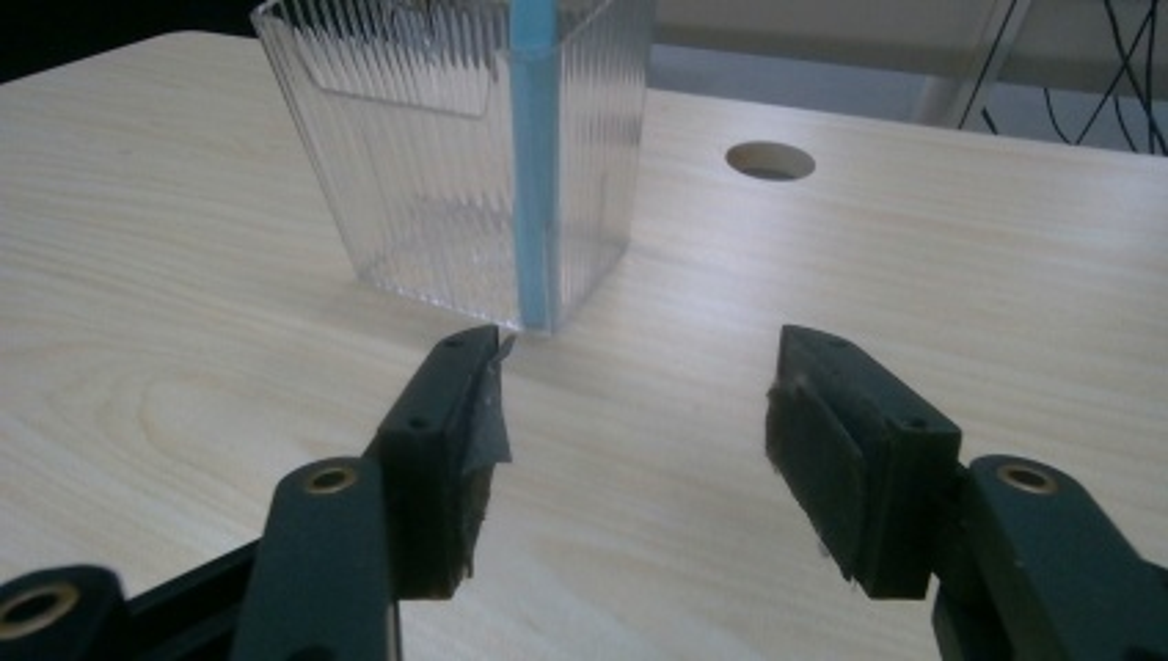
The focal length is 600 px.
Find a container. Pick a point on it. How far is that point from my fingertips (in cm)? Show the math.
Where the fingertips would meet: pixel (630, 365), depth ≈ 11.2 cm
Container: pixel (464, 169), depth ≈ 18.7 cm
Ahead = object depth - fingertip depth = 18.7 - 11.2 = 7.5 cm
Right of the fingertips ≈ -4.6 cm
Down from the fingertips ≈ -5.7 cm
Distance = √(ahead² + right² + down²) = √(7.5² + (-4.6)² + (-5.7)²) = 10.5 cm
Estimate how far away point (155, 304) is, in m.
0.249
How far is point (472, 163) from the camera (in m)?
0.183
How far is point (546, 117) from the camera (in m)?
0.167
